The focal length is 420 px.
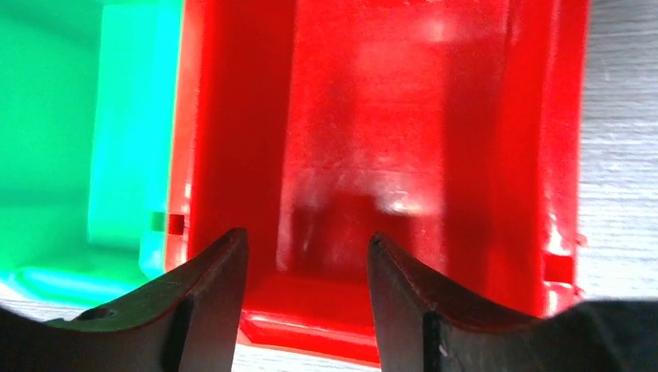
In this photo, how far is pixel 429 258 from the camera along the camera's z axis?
0.188 m

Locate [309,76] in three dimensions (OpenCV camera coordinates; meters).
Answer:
(-0.010, -0.053, 0.203)

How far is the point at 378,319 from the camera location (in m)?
0.120

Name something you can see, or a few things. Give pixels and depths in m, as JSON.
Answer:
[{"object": "red bin", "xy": [409, 78], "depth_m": 0.191}]

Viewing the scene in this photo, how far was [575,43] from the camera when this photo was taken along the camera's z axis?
0.120m

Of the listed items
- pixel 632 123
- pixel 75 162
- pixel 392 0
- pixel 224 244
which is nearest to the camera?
pixel 224 244

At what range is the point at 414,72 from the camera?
0.191m

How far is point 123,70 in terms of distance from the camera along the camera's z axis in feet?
0.769

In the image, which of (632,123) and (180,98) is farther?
(632,123)

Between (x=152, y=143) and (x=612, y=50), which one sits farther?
(x=152, y=143)

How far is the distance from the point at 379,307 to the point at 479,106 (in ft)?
0.356

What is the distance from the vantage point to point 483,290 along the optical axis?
18.1 centimetres

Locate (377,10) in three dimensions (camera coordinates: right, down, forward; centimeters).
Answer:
(2.3, -8.2, 19.5)

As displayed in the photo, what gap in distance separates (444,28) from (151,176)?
0.170 meters

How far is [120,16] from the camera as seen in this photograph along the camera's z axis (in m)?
0.235

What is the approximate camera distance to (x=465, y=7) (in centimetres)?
18.5

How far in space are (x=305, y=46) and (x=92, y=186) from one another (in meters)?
0.148

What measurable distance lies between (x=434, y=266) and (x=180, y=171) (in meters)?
0.117
